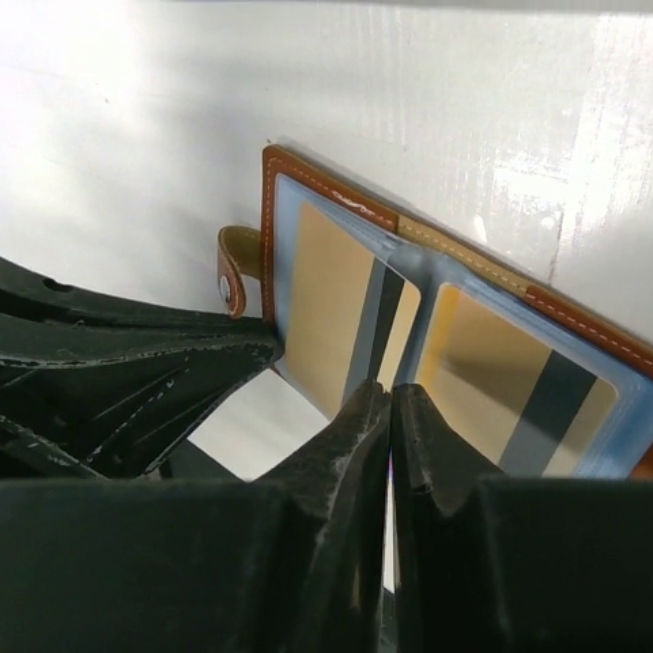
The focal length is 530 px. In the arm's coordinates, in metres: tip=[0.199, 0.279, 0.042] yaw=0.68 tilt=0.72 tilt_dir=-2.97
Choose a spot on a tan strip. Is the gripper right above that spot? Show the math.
Tan strip: at (480, 363)
Going straight down, the gripper lands at: (447, 359)
Offset right in the image ≈ 0.012 m
Offset up in the image ≈ 0.003 m
Image right, in the arm's axes = (cos(yaw), sin(yaw)) = (cos(0.68), sin(0.68)) = (0.778, 0.629)
Image up, in the arm's axes = (-sin(yaw), cos(yaw)) = (-0.629, 0.778)
Move = offset right × image right + offset up × image up = 0.012 × (0.778, 0.629) + 0.003 × (-0.629, 0.778) = (0.007, 0.010) m
Goal = tip + move = (0.199, 0.279) + (0.007, 0.010) = (0.206, 0.289) m
Distance to move = √(0.007² + 0.010²) = 0.012 m
Lined up (within 0.02 m)? 0.012 < 0.02, so yes
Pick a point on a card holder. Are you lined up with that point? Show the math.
Card holder: at (374, 295)
Going straight down, the gripper lands at: (447, 359)
Offset right in the image ≈ -0.029 m
Offset up in the image ≈ 0.013 m
Image right, in the arm's axes = (cos(yaw), sin(yaw)) = (cos(0.68), sin(0.68)) = (0.778, 0.629)
Image up, in the arm's axes = (-sin(yaw), cos(yaw)) = (-0.629, 0.778)
Move = offset right × image right + offset up × image up = -0.029 × (0.778, 0.629) + 0.013 × (-0.629, 0.778) = (-0.031, -0.008) m
Goal = tip + move = (0.199, 0.279) + (-0.031, -0.008) = (0.168, 0.271) m
Distance to move = √((-0.031)² + (-0.008)²) = 0.032 m
Lined up (within 0.02 m)? 0.032 ≥ 0.02, so no
